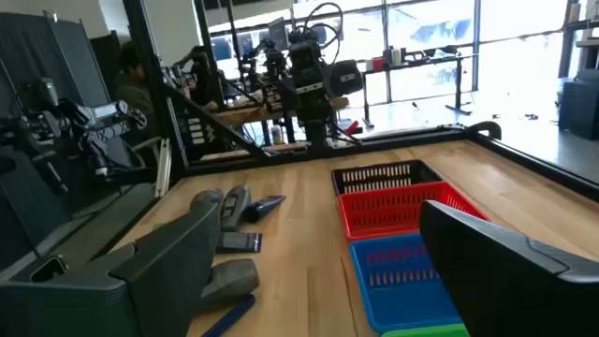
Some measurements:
Compared with the jaws, the blue basket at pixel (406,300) is off to the right.
The blue basket lies at roughly 11.9 inches from the camera.
